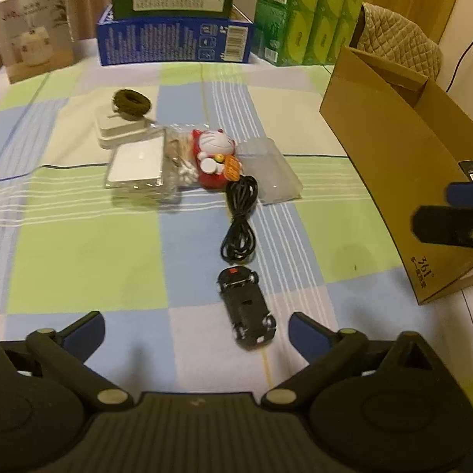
Were the cardboard box at (146, 39) exchanged with an item placed at the very middle of the picture, in which direction, right or left, would the item be carried?
left

Of right or left, which half of the picture contains the part of the cardboard box at (146, 39)?
left

